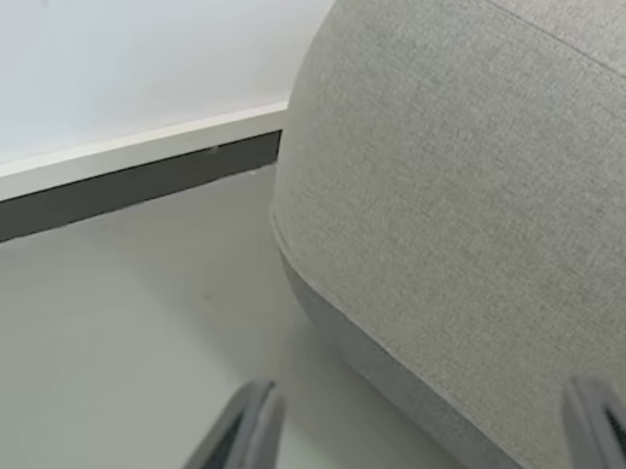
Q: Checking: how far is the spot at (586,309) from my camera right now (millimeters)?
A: approx. 331 mm
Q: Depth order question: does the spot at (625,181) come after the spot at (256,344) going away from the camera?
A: no
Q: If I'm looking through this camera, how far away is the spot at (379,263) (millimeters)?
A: approx. 429 mm
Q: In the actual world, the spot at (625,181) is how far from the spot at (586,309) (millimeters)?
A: approx. 65 mm
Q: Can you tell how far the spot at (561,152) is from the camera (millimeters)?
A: approx. 335 mm
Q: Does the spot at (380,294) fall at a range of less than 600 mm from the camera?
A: yes
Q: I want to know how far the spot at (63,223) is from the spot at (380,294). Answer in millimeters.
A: approx. 340 mm
